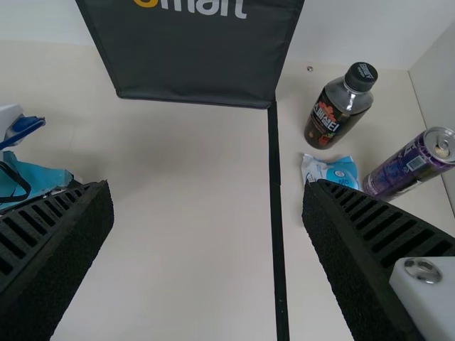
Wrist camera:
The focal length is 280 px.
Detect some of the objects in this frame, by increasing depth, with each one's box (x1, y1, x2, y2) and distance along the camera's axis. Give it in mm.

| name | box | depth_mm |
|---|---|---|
| purple can | [362, 127, 455, 201] | 350 |
| dark plastic bottle | [304, 62, 378, 149] | 402 |
| blue white packet | [301, 154, 359, 190] | 433 |

